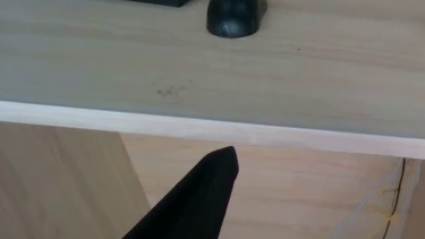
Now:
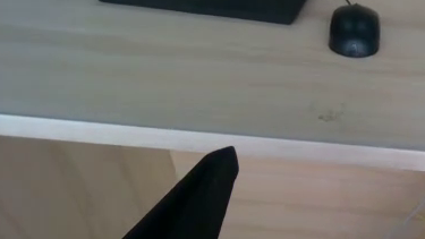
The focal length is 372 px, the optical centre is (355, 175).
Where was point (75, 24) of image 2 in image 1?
out of view
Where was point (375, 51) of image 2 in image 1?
[253, 32]
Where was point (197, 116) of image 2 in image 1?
[34, 88]
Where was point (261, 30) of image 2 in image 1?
[147, 11]
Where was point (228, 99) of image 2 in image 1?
[76, 73]
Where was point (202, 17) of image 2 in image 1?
out of view
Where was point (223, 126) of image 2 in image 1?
[56, 98]
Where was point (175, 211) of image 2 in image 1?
on the gripper
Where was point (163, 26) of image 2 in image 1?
[47, 6]
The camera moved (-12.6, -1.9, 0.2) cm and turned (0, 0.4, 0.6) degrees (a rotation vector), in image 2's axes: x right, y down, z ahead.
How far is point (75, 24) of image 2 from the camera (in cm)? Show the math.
Same point in image 1: out of view, so can't triangulate
Depth ≈ 36.6 cm
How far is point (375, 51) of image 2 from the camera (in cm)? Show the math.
Same point in image 1: (253, 32)
Lens distortion: small
Without the rotation = (253, 32) rotated by (0, -0.4, -0.6) degrees = (249, 33)
Parallax in x = 249 - 375 = -126 px
Pixels from centre = 249 - 355 = -106 px
Depth = (focal length × move right - pixels from centre × move ahead) / parallax = (372 × (-12.6) - (-106) × 0.2) / (-126) = (-4687.2 - (-21.2)) / (-126) = -4666 / (-126) = 37.0 cm
